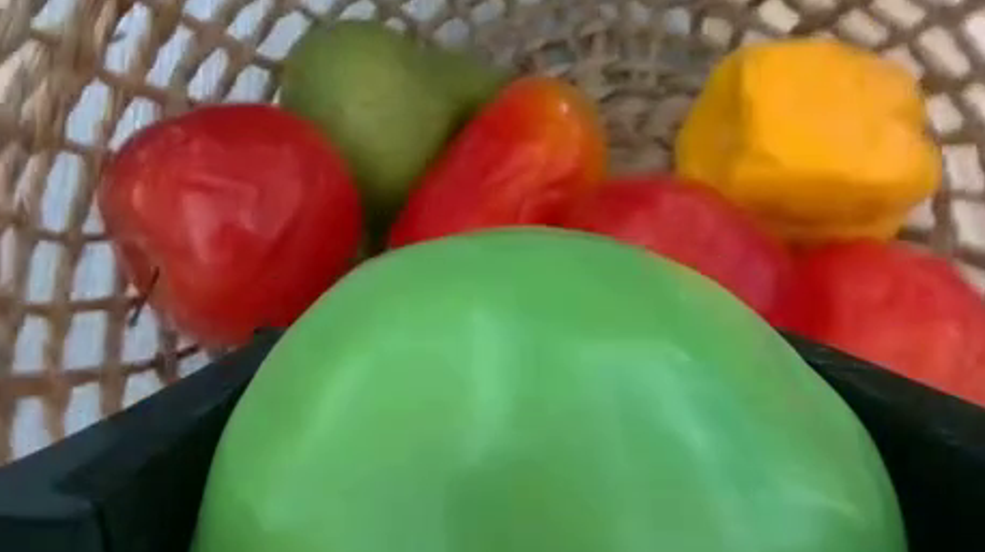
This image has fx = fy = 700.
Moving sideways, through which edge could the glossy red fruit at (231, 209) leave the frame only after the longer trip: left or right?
right

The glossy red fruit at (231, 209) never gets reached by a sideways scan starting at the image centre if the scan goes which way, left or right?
right

